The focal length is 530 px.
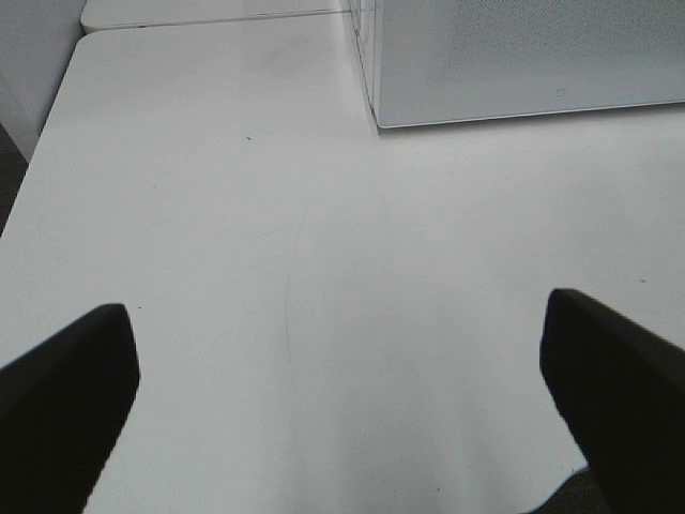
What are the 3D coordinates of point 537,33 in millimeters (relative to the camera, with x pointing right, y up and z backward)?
(168, 170, -455)

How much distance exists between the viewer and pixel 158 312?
40.7cm

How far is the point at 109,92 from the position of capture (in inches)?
23.51

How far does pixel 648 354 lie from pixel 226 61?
613mm

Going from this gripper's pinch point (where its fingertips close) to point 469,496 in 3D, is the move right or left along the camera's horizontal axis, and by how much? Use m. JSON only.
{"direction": "right", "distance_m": 0.076}

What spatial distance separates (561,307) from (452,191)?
369 millimetres

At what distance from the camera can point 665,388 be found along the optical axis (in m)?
0.08

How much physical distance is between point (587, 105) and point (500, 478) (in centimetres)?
36.8

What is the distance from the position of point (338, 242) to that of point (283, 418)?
0.501ft

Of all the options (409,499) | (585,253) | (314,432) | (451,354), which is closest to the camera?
(409,499)

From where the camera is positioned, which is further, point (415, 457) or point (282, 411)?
point (282, 411)

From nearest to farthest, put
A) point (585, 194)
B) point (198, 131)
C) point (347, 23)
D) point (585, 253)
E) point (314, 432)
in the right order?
point (314, 432) < point (585, 253) < point (585, 194) < point (198, 131) < point (347, 23)

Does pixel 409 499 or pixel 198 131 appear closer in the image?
pixel 409 499

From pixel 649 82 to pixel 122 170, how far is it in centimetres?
51.1

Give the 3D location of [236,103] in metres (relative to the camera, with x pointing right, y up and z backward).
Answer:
(-0.114, 0.141, -0.575)

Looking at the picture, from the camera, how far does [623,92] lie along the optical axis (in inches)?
20.22

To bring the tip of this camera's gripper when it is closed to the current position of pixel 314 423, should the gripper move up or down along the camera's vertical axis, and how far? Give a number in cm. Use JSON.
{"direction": "down", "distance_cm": 9.2}

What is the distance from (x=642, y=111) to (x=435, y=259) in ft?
0.94

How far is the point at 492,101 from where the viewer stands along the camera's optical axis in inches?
19.89

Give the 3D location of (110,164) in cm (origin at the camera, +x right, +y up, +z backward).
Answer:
(-22.4, 6.7, -52.0)

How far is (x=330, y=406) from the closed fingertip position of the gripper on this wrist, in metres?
0.25

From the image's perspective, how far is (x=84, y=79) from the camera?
0.62 m

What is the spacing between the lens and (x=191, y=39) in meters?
0.66

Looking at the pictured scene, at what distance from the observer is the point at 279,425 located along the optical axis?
1.134ft

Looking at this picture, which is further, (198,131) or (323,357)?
(198,131)

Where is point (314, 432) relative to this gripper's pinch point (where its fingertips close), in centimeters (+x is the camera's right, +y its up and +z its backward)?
(-1.7, -9.6, -22.1)

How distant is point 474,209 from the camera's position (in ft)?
1.51
